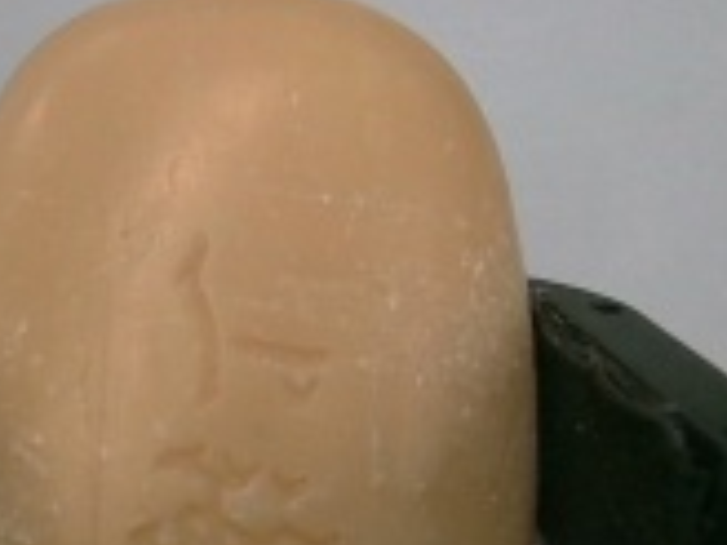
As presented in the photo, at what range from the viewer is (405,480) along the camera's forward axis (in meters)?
0.08

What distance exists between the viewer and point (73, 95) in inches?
3.51

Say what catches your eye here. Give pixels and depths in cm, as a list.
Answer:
- tan oval soap bar (228,436): 7.8 cm

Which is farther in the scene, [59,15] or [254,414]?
[59,15]

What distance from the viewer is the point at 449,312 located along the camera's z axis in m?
0.09

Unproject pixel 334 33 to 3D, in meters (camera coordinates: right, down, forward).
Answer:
(-0.003, -0.023, 0.097)

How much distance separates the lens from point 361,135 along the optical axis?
9.1 cm

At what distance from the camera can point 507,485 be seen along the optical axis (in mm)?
91

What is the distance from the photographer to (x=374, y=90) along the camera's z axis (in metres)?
0.10

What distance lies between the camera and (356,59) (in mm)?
96

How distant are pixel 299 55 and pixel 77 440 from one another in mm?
42

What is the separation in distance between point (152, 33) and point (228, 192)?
2.0 cm

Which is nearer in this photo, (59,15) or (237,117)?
(237,117)

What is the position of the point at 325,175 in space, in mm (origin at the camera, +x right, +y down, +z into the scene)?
(-4, -9, 88)

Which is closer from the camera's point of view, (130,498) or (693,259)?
(130,498)

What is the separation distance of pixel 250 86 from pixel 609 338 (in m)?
0.04

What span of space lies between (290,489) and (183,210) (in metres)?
0.03

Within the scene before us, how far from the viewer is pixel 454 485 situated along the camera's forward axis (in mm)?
85
